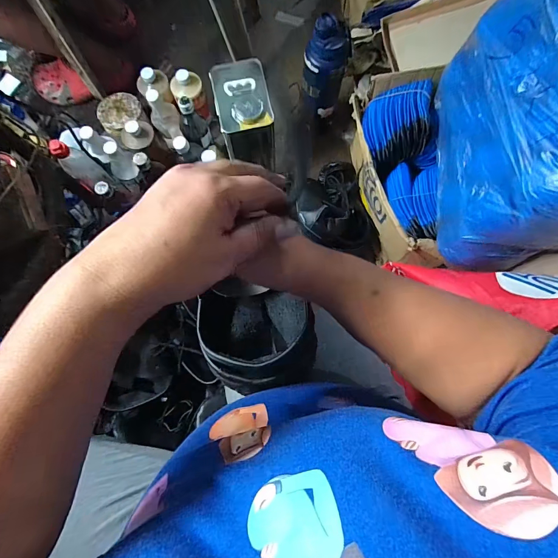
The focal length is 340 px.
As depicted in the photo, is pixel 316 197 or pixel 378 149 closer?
pixel 378 149

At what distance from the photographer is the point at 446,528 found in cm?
14.6

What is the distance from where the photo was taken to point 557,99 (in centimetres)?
41.2

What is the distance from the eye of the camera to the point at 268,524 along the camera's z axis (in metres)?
0.18

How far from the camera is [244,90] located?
2.254 ft

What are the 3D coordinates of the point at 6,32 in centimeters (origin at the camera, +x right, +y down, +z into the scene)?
(-56.9, -51.4, 70.5)

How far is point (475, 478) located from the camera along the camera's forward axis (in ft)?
0.50

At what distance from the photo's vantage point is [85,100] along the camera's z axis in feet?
3.08

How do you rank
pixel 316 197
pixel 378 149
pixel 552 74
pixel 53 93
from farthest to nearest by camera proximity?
1. pixel 53 93
2. pixel 316 197
3. pixel 378 149
4. pixel 552 74

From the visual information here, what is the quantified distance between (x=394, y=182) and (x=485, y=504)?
1.963ft

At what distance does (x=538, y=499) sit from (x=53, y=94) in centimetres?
119.6

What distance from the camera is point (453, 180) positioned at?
0.56 meters

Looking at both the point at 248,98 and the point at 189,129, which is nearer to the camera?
the point at 248,98

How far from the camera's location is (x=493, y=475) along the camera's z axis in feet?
0.49

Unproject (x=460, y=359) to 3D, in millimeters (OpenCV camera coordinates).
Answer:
(129, 57, 241)

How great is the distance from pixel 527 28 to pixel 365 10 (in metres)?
0.45

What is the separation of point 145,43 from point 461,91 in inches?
33.12

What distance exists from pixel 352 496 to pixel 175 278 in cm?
14.3

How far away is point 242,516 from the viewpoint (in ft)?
0.63

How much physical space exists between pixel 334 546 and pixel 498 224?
492mm

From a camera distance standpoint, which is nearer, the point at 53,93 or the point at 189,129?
the point at 189,129

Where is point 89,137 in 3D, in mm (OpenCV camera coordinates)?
(-402, -301, 717)

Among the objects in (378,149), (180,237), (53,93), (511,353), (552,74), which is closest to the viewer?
(180,237)
